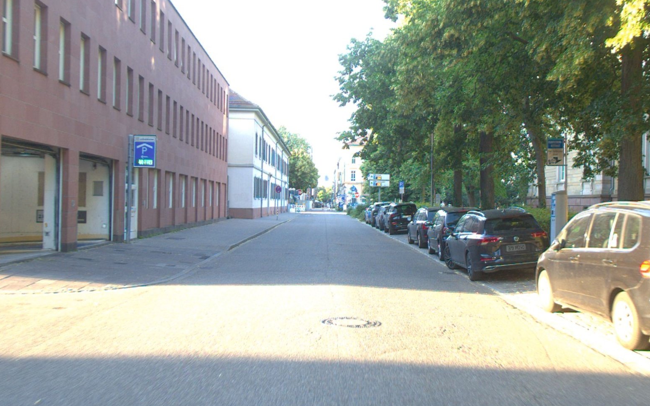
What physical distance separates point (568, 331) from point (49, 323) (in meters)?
6.53

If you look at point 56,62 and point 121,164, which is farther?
point 121,164

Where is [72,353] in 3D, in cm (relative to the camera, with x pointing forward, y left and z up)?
(679, 250, -142)

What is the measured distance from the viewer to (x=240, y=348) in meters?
7.11

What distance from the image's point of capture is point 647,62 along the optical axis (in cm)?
1664

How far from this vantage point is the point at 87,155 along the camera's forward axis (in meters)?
21.7

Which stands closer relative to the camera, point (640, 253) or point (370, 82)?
point (640, 253)

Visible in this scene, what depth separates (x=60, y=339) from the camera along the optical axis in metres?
7.38

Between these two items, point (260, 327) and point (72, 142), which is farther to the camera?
point (72, 142)

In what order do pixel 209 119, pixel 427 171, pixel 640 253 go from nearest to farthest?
pixel 640 253 → pixel 209 119 → pixel 427 171

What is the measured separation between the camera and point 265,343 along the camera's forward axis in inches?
288

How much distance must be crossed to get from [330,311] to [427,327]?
1.56m

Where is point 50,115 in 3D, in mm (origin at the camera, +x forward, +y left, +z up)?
(15872, 6346, 1918)

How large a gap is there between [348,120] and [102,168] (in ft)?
53.9

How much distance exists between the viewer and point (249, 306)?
391 inches

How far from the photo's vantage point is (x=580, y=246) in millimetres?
9254

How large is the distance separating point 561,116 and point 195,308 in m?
17.2

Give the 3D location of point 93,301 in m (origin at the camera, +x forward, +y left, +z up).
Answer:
(10.26, 3.46, -1.40)

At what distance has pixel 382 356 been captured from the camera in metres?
6.69

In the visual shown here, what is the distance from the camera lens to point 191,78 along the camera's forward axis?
33.9 m

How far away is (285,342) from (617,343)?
398 centimetres

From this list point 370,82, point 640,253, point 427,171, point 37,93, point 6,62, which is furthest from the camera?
point 427,171

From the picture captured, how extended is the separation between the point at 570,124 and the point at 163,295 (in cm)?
1417
